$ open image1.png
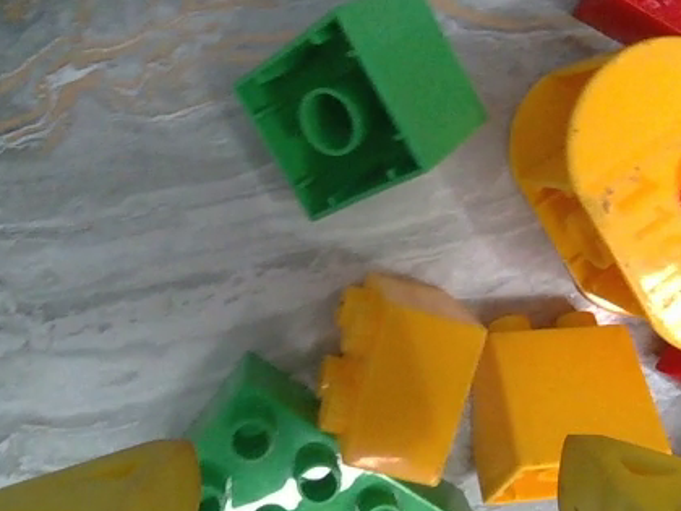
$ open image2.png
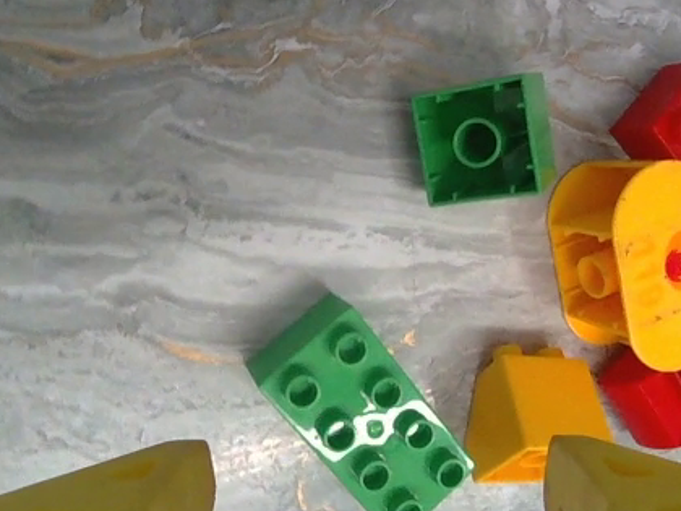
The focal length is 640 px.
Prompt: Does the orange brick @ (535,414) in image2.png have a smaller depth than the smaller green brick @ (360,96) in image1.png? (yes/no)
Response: no

